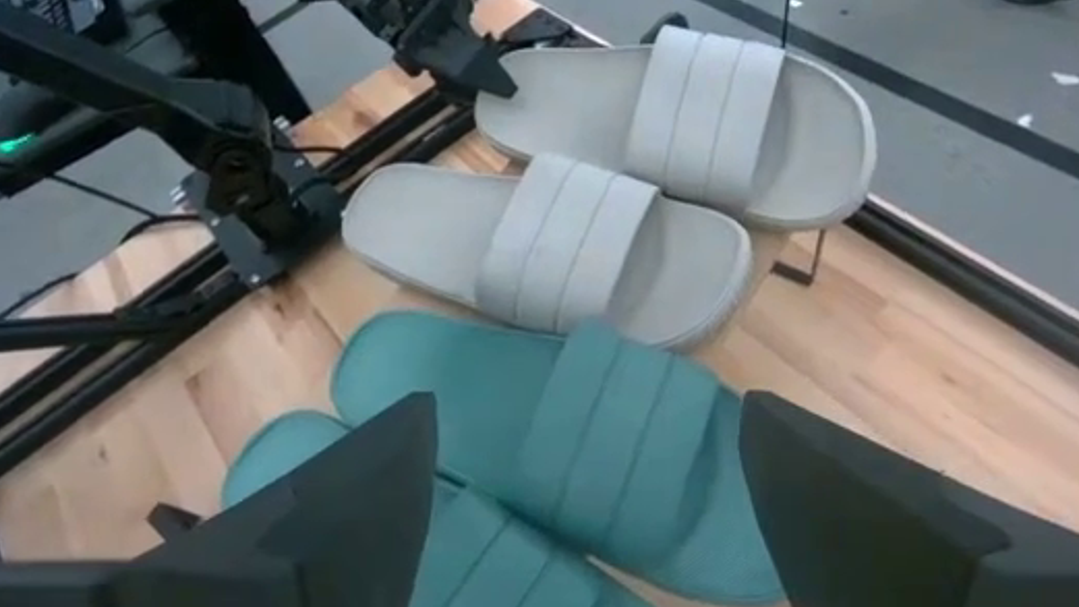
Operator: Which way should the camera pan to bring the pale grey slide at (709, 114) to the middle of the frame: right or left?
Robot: right
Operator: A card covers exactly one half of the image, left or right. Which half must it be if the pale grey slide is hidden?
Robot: right
